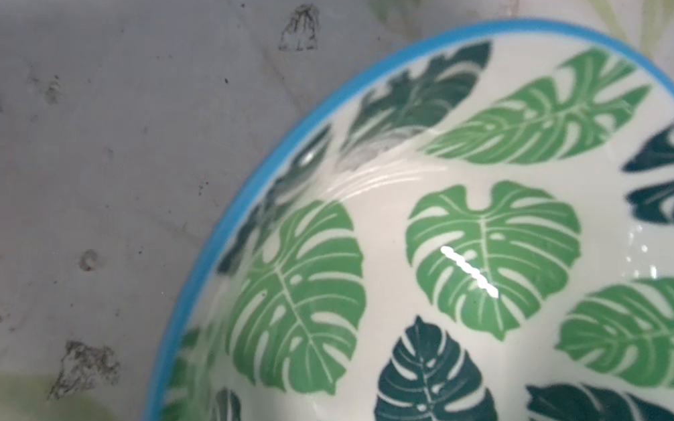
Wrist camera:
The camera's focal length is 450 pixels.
Operator: How far into the scene is the point at (x=179, y=199), counting from the camera? (Unit: m) Digits only.
Robot: 0.102
Operator: How far into the scene is the point at (x=522, y=258), counting from the camera? (Unit: m) Digits only.
Robot: 0.132
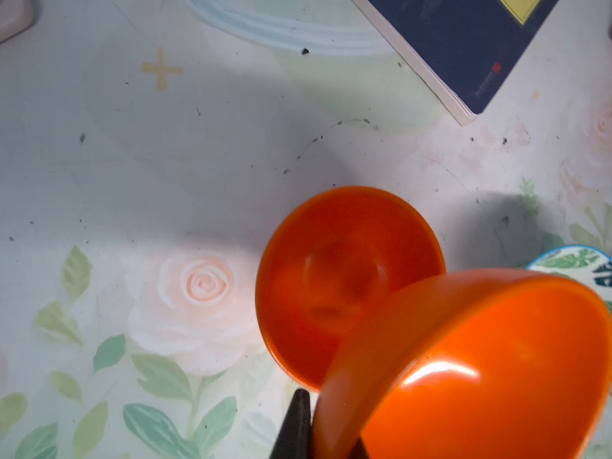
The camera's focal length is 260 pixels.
Operator: How far into the scene is the point at (x=18, y=220), counting from the camera? (Unit: m) Digits only.
Robot: 0.166
Operator: How far into the scene is the point at (x=200, y=184), counting from the camera? (Unit: m) Digits only.
Robot: 0.179
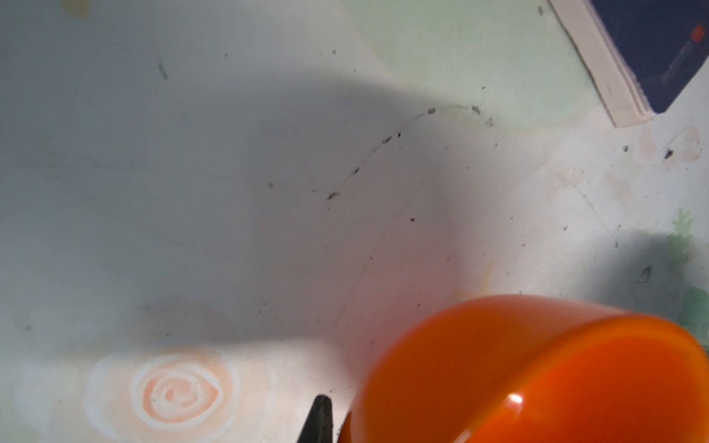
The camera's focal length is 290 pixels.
Operator: How far into the scene is the point at (x=468, y=65), counting from the camera? (Unit: m) Digits only.
Robot: 0.117
Operator: How far into the scene is the point at (x=274, y=242), counting from the camera? (Unit: m) Digits only.
Robot: 0.106
